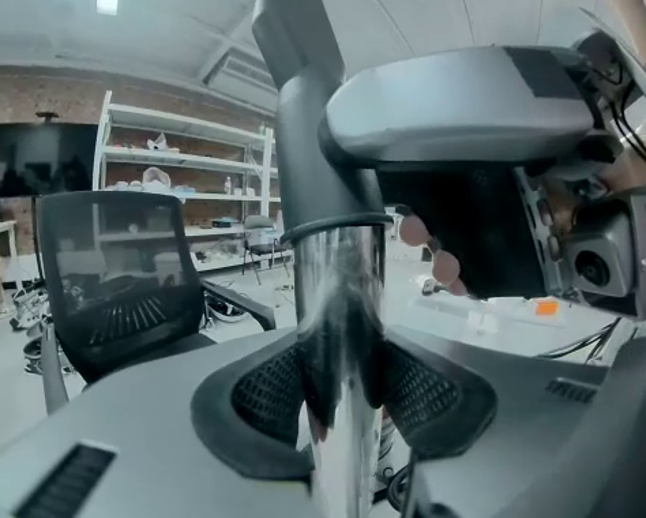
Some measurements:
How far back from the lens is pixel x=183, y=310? 69 cm
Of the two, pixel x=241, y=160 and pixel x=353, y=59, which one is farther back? pixel x=241, y=160
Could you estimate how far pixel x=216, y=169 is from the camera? 281 cm
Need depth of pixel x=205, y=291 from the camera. 76 cm
